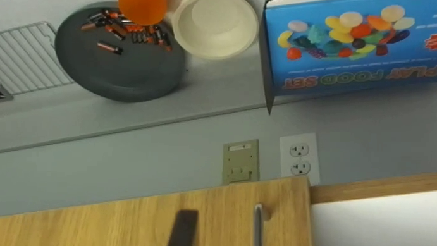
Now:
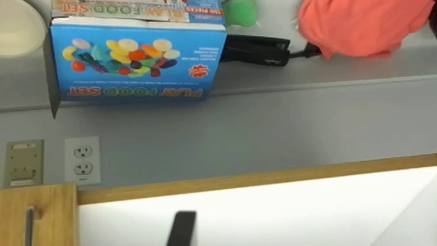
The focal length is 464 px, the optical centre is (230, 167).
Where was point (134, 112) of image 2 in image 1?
[353, 103]
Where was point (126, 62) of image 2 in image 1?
[348, 41]
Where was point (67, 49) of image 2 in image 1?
[283, 35]
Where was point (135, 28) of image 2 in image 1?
out of view
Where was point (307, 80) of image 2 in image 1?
out of view
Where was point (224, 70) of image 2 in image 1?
out of view
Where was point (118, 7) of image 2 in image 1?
out of view
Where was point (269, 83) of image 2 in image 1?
out of view
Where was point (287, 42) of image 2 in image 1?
out of view
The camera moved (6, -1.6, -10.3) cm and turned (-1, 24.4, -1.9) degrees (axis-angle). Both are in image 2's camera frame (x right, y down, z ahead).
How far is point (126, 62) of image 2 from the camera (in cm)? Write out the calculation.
Same point in image 1: (348, 41)
Lens distortion: small
Corrected for the turn = (348, 41) rotated by (1, -24.4, 1.9) degrees = (151, 35)
Parallax in y = 35 − 62 = -27 px
Pixels from centre = 35 − 167 = -132 px
Depth = (focal length × move down − pixels from centre × move ahead) ÷ parallax = (464 × (-1.6) − (-132) × (-10.3)) ÷ (-27) = (-742.4 − 1359.6) ÷ (-27) = -2102 ÷ (-27) = 77.9 cm
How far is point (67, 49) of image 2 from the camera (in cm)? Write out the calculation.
Same point in image 1: (283, 35)
Lens distortion: small
Corrected for the turn = (283, 35) rotated by (1, -24.4, 1.9) degrees = (85, 19)
Parallax in y = 19 − 49 = -30 px
Pixels from centre = 19 − 167 = -148 px
Depth = (focal length × move down − pixels from centre × move ahead) ÷ parallax = (464 × (-1.6) − (-148) × (-10.3)) ÷ (-30) = (-742.4 − 1524.4) ÷ (-30) = -2266.8 ÷ (-30) = 75.6 cm
